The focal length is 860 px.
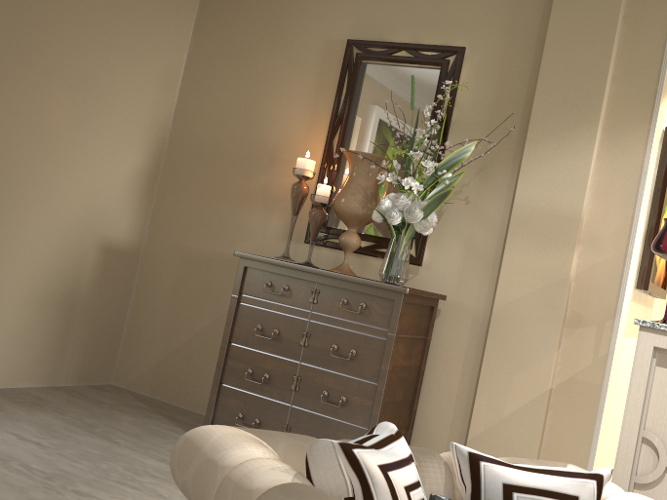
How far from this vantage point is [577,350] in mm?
3449

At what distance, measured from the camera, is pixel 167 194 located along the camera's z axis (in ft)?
14.8

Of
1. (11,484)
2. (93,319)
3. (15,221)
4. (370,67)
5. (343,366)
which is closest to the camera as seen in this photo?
(11,484)

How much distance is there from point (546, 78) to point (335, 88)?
1.03m

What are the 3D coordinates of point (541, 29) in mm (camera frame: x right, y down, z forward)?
(896, -947, 3660)

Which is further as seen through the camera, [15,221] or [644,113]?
[15,221]

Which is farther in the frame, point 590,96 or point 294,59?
point 294,59

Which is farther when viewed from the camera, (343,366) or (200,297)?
(200,297)

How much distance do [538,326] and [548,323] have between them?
0.04 meters

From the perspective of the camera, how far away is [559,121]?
3523 mm

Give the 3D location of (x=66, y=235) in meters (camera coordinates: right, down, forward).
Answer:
(-1.25, -0.07, 4.05)

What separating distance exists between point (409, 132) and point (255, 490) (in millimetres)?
2681

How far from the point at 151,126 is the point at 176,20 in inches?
22.3

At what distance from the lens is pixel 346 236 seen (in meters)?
3.71

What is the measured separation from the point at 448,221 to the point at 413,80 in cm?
66

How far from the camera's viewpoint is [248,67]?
435 cm

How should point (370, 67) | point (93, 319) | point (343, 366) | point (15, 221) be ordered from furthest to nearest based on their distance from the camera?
point (93, 319), point (370, 67), point (15, 221), point (343, 366)

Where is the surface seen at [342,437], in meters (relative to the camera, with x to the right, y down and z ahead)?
(0.04, 0.72, 3.40)

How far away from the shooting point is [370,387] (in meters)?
3.37

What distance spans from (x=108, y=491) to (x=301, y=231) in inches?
66.2

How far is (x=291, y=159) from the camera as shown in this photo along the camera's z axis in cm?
417

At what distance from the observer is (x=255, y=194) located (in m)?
4.24

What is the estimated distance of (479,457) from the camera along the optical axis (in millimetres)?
1483
